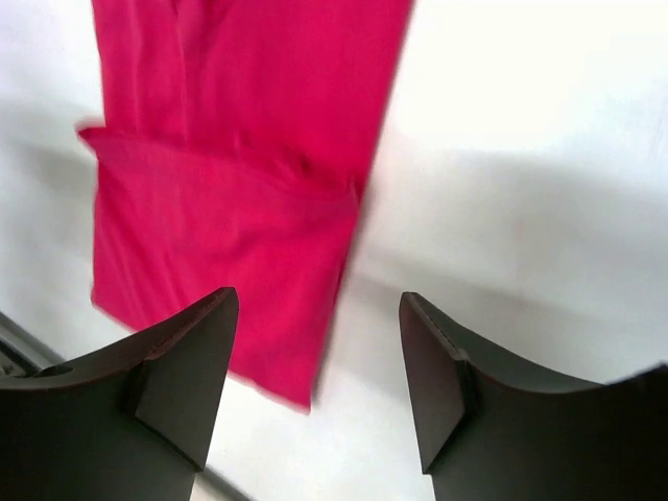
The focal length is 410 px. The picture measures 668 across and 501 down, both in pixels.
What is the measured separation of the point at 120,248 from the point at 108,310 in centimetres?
7.8

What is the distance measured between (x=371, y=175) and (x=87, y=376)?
0.547 feet

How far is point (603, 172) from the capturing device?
163 mm

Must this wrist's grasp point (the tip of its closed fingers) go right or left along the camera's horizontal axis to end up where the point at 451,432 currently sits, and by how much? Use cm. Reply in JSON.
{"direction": "right", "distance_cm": 3.1}

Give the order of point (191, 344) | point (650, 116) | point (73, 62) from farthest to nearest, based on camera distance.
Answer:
point (73, 62) > point (650, 116) > point (191, 344)

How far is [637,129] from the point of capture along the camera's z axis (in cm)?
15.3

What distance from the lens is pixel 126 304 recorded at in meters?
0.346

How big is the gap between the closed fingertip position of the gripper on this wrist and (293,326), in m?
0.113

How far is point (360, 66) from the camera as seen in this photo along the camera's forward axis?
0.196 meters

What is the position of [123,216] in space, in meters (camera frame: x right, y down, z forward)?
(-0.163, -0.031, 0.315)

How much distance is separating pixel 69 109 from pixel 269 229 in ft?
0.693

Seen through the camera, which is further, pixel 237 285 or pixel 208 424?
pixel 237 285

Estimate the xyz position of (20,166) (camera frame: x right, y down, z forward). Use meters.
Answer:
(-0.296, -0.085, 0.381)

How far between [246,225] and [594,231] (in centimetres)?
18.1

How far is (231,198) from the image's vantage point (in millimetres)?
251

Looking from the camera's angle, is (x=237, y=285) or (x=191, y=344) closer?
(x=191, y=344)

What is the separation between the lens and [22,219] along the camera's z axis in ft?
1.341

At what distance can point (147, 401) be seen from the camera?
81mm

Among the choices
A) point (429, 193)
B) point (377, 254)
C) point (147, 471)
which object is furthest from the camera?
point (377, 254)

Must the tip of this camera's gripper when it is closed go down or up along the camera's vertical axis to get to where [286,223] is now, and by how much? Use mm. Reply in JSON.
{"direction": "up", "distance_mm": 36}

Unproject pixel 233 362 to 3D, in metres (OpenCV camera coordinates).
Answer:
(-0.074, 0.077, 0.298)

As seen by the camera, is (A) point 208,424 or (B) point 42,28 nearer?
(A) point 208,424

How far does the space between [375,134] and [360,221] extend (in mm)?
47

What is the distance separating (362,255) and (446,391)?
141mm

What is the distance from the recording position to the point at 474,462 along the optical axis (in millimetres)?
73

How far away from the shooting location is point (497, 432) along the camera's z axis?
63mm

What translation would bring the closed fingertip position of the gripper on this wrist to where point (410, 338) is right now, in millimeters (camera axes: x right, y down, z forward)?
(31, 9, -19)
